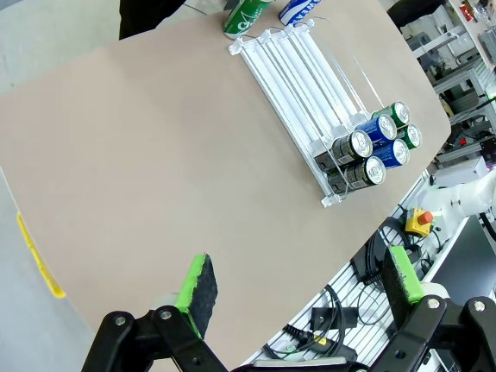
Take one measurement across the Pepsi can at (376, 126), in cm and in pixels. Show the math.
Actual size ≈ 5.3 cm
Edge pixels: (372, 118), (384, 143)
Size in the image = √((384 - 372)² + (143 - 118)²) = 28 px
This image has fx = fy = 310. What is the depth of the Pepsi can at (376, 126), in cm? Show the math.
Distance from the camera = focal length × actual size / size in the image = 310 × 5.3 / 28 = 58.7 cm
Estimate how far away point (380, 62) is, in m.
0.867
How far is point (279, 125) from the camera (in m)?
0.616
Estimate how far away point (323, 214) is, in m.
0.623
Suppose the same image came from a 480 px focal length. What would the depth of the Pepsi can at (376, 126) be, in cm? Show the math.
Distance from the camera = focal length × actual size / size in the image = 480 × 5.3 / 28 = 90.9 cm
